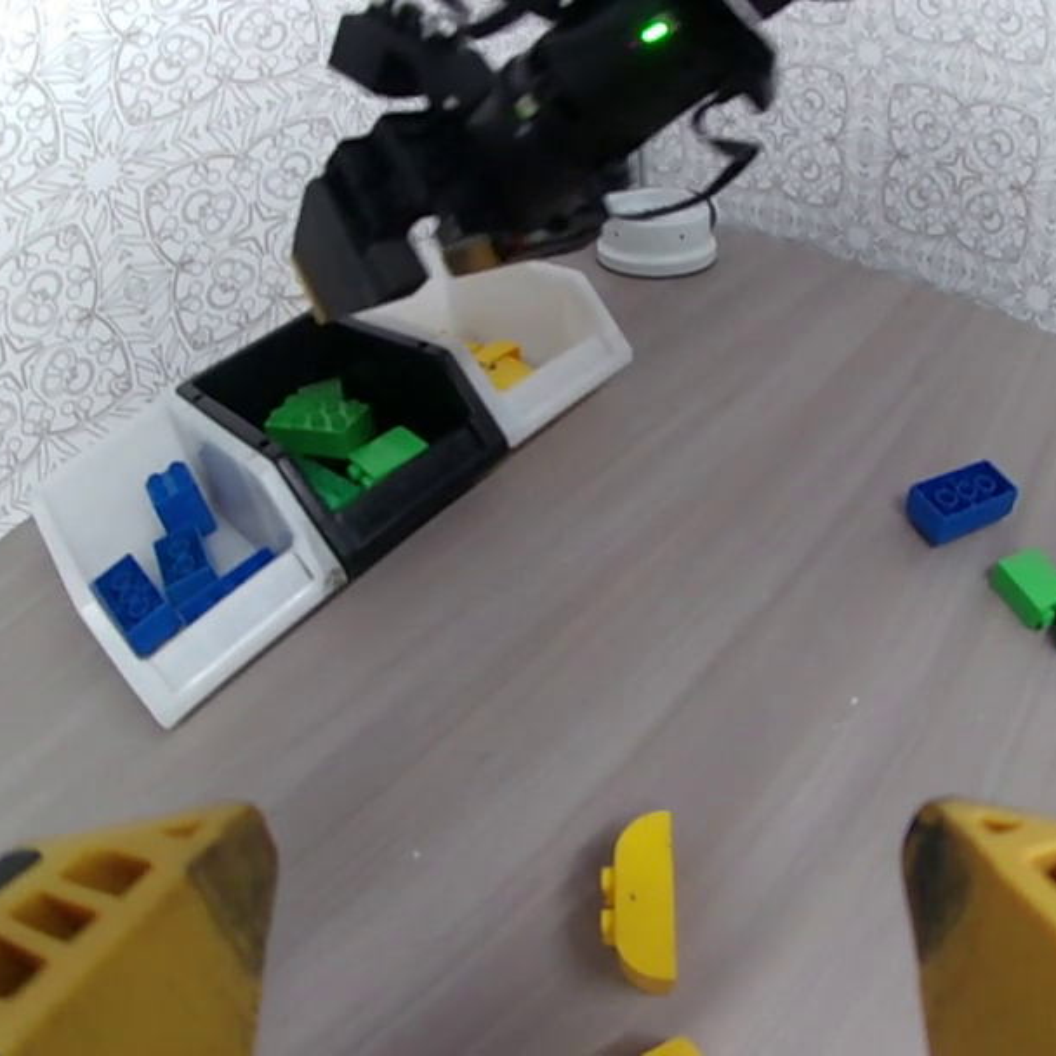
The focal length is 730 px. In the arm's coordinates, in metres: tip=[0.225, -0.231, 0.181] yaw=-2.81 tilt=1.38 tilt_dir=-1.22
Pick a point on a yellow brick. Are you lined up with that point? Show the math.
Yellow brick: pixel (641, 902)
Where the gripper would land if lowered vertically: (617, 1035)
Offset right in the image ~ 0.010 m
Offset up in the image ~ 0.043 m
Image right, in the arm's axes = (cos(yaw), sin(yaw)) = (cos(-2.81), sin(-2.81)) = (-0.946, -0.326)
Image up, in the arm's axes = (-sin(yaw), cos(yaw)) = (0.326, -0.946)
Move = offset right * image right + offset up * image up = 0.010 * (-0.946, -0.326) + 0.043 * (0.326, -0.946) = (0.005, -0.044) m
New position = tip + move = (0.225, -0.231) + (0.005, -0.044) = (0.230, -0.275) m
Distance to move = sqrt(0.005**2 + (-0.044)**2) = 0.044 m
Lined up (within 0.02 m)? 0.044 >= 0.02, so no
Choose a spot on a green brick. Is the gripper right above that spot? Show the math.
Green brick: pixel (1034, 586)
Where the gripper would land if lowered vertically: (617, 1035)
Offset right in the image ~ 0.221 m
Offset up in the image ~ 0.176 m
Image right, in the arm's axes = (cos(yaw), sin(yaw)) = (cos(-2.81), sin(-2.81)) = (-0.946, -0.326)
Image up, in the arm's axes = (-sin(yaw), cos(yaw)) = (0.326, -0.946)
Move = offset right * image right + offset up * image up = 0.221 * (-0.946, -0.326) + 0.176 * (0.326, -0.946) = (-0.152, -0.239) m
New position = tip + move = (0.225, -0.231) + (-0.152, -0.239) = (0.073, -0.470) m
Distance to move = sqrt((-0.152)**2 + (-0.239)**2) = 0.283 m
Lined up (within 0.02 m)? 0.283 >= 0.02, so no
